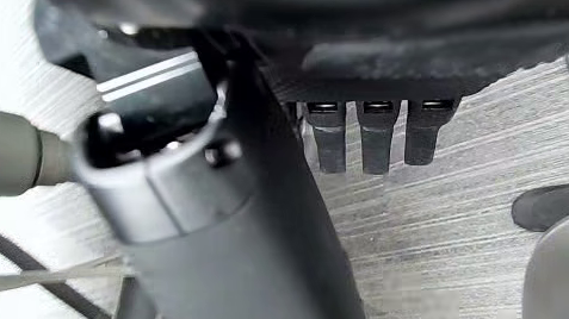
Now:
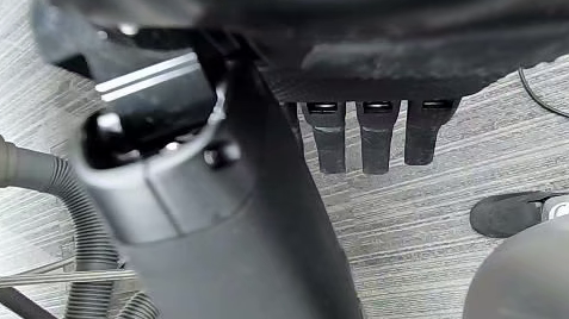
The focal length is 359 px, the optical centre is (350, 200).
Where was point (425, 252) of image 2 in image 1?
[462, 248]
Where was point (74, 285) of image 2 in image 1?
[124, 279]
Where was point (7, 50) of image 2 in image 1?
hidden
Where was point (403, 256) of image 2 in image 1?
[440, 251]
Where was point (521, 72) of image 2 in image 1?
[564, 59]
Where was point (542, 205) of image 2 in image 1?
out of view
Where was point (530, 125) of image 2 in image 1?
out of view
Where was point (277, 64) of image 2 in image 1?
on the gripper
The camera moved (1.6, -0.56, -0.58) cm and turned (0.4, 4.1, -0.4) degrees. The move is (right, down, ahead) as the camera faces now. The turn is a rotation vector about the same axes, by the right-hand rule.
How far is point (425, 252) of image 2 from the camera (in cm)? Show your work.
Same point in image 1: (462, 248)
Lens distortion: small
With the camera's turn undone = (462, 248) rotated by (-0.4, -4.1, 0.4) degrees = (434, 250)
Disparity in x = 434 − 425 = 9 px, too small to triangulate
Estimated depth ≈ 61.2 cm
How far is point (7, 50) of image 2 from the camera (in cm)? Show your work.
Same point in image 1: hidden, so can't triangulate
Estimated depth ≈ 118.0 cm
